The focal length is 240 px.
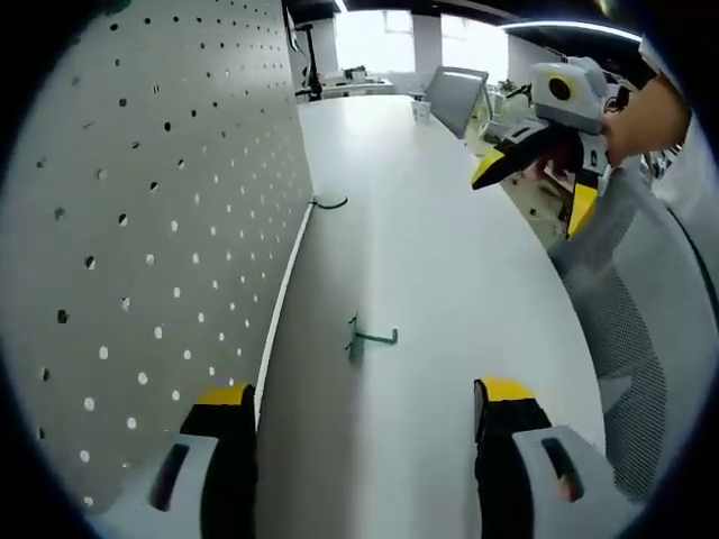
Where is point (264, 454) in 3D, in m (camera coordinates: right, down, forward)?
(-0.083, 0.153, 0.146)

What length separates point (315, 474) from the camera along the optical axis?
0.14 m

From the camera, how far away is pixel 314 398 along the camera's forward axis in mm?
182

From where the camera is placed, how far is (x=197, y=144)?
105mm

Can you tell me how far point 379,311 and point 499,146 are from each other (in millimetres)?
206

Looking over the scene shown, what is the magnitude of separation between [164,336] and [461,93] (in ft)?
3.85

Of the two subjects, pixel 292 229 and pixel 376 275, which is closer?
pixel 376 275

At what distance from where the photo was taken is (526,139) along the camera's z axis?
0.521 ft

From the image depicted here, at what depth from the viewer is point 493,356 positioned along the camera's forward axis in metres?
0.19

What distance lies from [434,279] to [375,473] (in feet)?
0.67

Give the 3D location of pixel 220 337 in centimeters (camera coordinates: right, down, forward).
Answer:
(-9.9, 4.4, 14.0)

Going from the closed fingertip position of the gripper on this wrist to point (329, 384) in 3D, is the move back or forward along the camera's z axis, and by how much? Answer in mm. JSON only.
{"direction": "forward", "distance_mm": 66}

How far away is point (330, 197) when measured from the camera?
38.5 cm

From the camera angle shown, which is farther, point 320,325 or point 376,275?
point 376,275

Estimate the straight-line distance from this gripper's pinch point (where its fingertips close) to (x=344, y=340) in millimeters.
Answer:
95

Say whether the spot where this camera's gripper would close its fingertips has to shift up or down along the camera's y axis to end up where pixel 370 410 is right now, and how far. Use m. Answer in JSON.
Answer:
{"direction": "down", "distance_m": 0.062}

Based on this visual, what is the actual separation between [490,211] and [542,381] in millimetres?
271

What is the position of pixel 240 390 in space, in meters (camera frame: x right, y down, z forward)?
(-0.056, 0.053, 0.089)

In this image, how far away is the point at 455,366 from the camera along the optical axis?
0.19 metres

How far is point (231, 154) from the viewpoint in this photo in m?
0.15

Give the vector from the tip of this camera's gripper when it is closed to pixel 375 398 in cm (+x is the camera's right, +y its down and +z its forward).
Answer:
(1.4, 5.3, 5.6)

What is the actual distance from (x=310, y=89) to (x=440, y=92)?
127.3 cm

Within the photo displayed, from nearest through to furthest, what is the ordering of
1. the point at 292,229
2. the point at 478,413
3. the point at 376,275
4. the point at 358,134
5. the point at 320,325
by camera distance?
1. the point at 478,413
2. the point at 320,325
3. the point at 376,275
4. the point at 292,229
5. the point at 358,134

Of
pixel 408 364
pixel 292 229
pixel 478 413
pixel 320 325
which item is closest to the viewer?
pixel 478 413

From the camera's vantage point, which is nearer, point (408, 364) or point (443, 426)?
point (443, 426)

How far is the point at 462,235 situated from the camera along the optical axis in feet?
0.99

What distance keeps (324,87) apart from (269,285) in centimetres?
395.0
